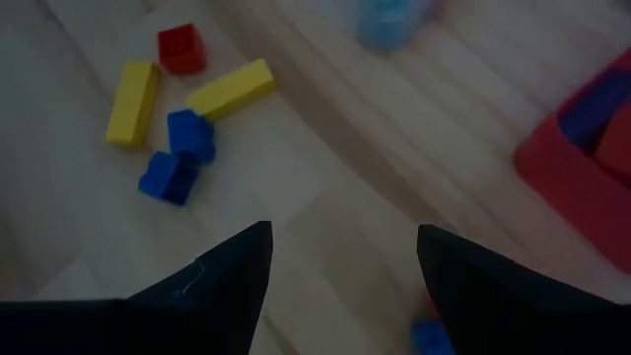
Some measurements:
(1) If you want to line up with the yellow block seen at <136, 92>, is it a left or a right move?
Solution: Left.
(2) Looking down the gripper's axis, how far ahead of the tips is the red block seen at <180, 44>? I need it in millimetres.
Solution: 189 millimetres.
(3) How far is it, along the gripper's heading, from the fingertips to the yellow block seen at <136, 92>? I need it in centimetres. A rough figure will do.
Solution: 18 centimetres.
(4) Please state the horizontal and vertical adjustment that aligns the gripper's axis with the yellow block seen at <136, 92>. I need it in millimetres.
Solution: 162 millimetres left and 30 millimetres up.
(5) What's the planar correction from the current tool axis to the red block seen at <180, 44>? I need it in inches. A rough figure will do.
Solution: 5 inches left and 3 inches up.
